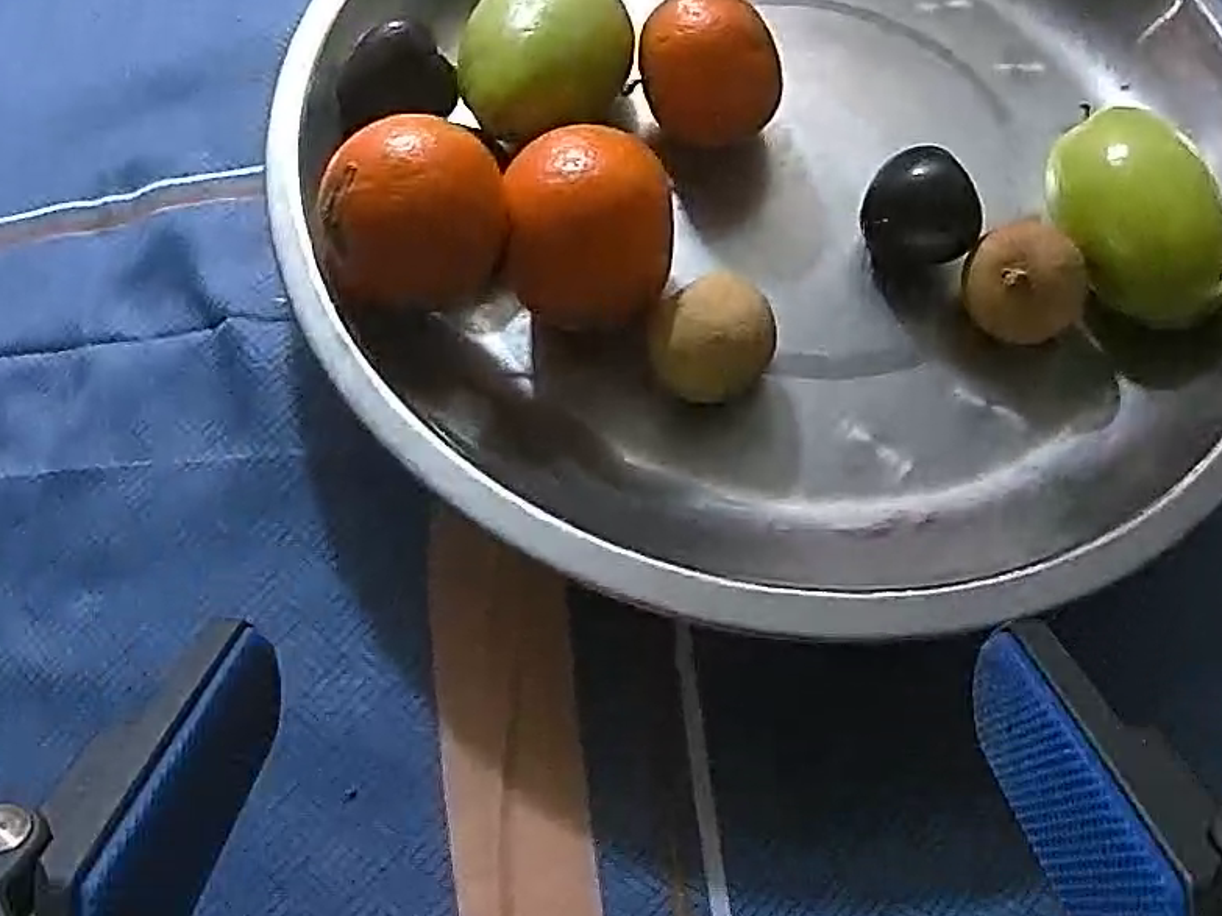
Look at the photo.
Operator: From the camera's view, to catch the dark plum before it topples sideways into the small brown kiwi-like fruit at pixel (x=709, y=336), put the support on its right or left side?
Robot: Right
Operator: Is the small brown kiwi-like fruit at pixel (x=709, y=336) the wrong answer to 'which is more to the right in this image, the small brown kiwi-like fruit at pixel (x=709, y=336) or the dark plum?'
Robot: No
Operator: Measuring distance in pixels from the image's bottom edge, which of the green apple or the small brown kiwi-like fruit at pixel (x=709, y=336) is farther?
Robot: The green apple
